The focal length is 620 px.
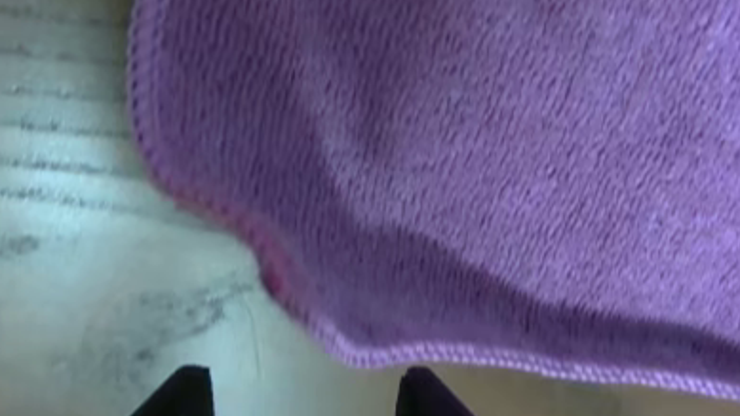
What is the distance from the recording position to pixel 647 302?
0.547 feet

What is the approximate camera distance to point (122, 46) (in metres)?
0.108

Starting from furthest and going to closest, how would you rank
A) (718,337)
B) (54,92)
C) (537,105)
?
(718,337), (537,105), (54,92)

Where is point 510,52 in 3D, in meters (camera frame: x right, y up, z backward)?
(0.028, 0.032, -0.129)

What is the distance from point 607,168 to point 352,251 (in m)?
0.062

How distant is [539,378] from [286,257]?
0.268ft

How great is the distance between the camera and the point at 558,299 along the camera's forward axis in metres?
0.159

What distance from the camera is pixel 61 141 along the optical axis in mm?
113

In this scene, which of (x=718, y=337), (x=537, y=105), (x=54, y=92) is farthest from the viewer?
(x=718, y=337)

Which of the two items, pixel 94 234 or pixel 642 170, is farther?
pixel 642 170

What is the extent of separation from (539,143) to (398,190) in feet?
0.107

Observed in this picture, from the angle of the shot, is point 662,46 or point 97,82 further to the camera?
point 662,46

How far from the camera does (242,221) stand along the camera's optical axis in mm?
123

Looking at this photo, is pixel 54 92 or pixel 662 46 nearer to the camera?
pixel 54 92

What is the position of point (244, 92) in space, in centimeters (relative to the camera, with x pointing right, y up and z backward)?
(-2.4, 2.2, -11.6)

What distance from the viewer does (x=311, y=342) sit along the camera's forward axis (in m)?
0.147

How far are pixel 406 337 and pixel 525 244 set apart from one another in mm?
36

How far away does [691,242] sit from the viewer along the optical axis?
0.532ft

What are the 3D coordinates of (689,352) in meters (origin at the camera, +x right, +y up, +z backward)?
(0.083, -0.038, -0.174)

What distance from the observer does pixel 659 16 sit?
0.440 feet

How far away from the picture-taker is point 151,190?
12.1cm

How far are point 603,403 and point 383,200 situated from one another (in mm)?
93

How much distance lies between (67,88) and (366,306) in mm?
76
